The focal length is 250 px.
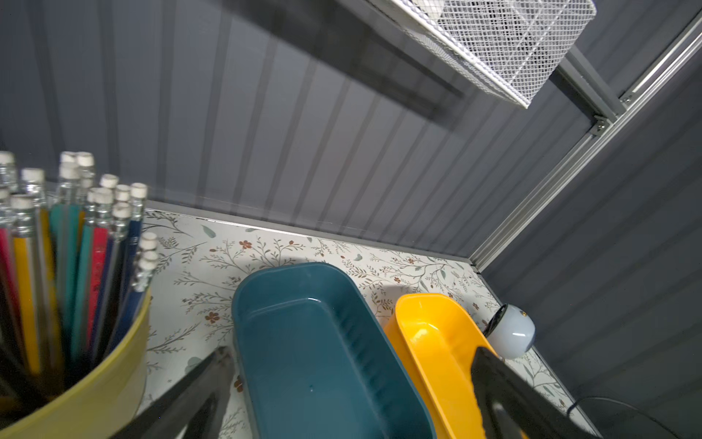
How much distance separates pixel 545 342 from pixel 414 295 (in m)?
0.460

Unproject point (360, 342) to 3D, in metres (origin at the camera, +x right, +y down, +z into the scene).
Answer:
(0.014, 0.155, 0.329)

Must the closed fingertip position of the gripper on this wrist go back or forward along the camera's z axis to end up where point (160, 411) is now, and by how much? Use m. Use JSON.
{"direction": "back", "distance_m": 0.031}

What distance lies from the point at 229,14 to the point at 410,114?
0.293m

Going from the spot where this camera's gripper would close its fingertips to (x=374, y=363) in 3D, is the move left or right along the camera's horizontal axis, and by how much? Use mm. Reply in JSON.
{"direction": "right", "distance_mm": 30}

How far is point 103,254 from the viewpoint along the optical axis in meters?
0.134

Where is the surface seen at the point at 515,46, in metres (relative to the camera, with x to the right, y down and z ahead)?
(0.186, -0.183, 0.278)

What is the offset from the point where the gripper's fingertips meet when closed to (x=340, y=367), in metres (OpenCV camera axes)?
(-0.012, 0.130, 0.224)

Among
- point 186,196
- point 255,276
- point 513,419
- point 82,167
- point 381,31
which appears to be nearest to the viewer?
point 513,419

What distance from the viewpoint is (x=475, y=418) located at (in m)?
0.350

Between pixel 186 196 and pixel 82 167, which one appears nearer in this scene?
pixel 82 167

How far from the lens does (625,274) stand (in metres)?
0.505

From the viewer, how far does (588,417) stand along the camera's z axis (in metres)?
0.512

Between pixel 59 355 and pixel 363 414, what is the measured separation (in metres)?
0.274

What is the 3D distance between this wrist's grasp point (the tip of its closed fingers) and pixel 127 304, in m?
0.113

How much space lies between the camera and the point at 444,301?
42.1cm

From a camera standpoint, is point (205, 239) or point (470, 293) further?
point (470, 293)

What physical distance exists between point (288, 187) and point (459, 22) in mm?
337

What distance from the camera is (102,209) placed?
0.125 meters

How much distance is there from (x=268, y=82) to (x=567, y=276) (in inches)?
29.31

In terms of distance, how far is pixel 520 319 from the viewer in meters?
0.421

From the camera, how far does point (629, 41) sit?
17.79 inches

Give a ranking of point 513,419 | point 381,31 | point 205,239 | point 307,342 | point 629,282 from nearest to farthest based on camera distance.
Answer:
point 513,419
point 307,342
point 381,31
point 205,239
point 629,282

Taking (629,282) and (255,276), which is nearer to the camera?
(255,276)

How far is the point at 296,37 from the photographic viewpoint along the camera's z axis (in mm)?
326

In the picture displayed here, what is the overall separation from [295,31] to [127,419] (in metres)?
0.398

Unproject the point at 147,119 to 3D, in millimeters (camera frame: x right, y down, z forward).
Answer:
(-278, -128, 338)
